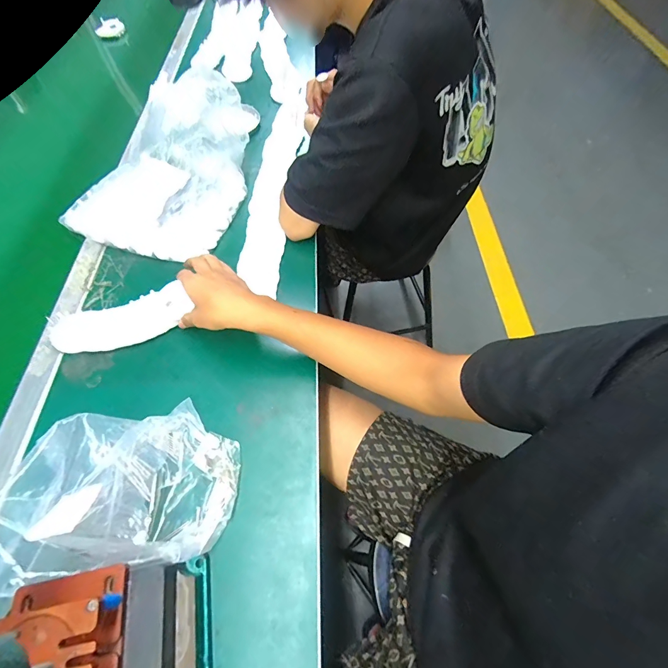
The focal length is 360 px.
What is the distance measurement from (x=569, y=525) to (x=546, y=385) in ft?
0.31

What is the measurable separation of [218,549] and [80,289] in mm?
428

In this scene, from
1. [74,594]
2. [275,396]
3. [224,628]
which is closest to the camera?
[74,594]

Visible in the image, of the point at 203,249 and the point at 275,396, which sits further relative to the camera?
the point at 203,249

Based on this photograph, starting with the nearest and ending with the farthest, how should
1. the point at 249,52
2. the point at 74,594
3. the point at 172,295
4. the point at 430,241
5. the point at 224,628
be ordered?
1. the point at 74,594
2. the point at 224,628
3. the point at 172,295
4. the point at 430,241
5. the point at 249,52

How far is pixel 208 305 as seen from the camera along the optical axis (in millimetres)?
422

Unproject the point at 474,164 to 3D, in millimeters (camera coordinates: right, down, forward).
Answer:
(241, -292, 618)

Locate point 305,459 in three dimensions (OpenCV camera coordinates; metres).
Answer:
(-0.033, 0.144, 0.413)

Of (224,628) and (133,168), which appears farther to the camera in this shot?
(133,168)

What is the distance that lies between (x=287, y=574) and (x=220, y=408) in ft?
0.64

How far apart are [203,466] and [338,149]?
1.400ft

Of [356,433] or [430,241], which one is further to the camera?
[430,241]

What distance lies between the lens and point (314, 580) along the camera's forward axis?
1.173ft

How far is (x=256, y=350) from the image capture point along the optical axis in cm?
49.3

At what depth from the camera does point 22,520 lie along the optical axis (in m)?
0.33

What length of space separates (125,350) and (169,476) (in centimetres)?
19.0

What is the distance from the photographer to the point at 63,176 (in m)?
0.94

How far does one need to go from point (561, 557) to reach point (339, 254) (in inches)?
27.52

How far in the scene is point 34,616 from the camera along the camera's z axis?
25.9cm

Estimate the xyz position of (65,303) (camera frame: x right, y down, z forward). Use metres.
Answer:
(-0.394, -0.045, 0.527)

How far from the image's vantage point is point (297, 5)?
45.3cm

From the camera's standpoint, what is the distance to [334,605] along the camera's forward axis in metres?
0.84

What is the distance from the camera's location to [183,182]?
0.60 m
